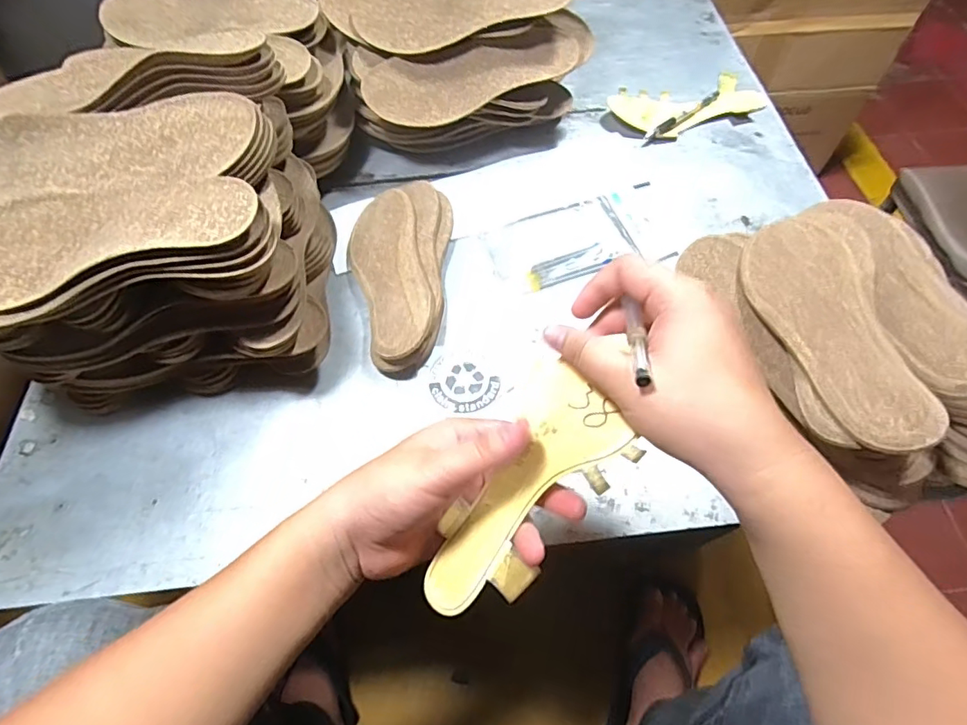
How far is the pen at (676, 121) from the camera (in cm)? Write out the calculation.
Edge pixels: (642, 143), (720, 92)
Actual size across the line of sight ~ 12.2 cm
Size in pixels = sqrt((720 - 642)**2 + (143 - 92)**2) = 93 px
Focal length ~ 520 px
Distance from the camera = focal length * actual size / size in pixels = 520 * 12.2 / 93 = 68.2 cm
